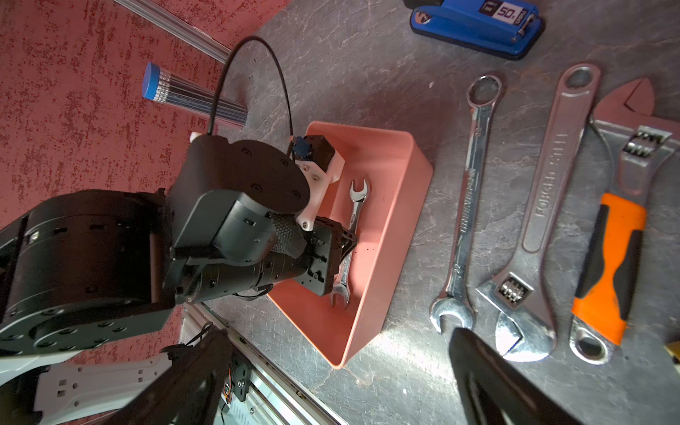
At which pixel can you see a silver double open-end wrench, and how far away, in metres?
(358,202), 0.338 metres

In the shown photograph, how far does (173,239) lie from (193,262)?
1.8 cm

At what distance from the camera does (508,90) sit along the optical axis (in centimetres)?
24.5

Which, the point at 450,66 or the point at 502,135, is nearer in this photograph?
the point at 502,135

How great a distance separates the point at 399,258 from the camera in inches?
11.09

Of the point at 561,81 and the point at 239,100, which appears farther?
the point at 239,100

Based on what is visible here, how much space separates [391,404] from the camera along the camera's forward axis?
0.945 feet

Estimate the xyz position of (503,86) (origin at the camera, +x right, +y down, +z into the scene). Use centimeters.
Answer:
(17.5, -11.8, 24.8)

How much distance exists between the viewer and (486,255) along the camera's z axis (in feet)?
0.793

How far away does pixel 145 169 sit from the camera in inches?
25.79

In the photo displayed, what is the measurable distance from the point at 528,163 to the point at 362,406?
1.089ft

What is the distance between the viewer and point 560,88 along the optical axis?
21.6cm

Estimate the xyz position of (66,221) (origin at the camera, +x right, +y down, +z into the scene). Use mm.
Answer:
(-148, 7, 131)

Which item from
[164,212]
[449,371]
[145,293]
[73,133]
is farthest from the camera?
[73,133]

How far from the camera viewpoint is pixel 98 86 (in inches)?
22.76

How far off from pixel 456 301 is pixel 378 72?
0.307 m

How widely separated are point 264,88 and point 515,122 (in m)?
0.522

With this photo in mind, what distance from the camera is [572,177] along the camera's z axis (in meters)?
0.207
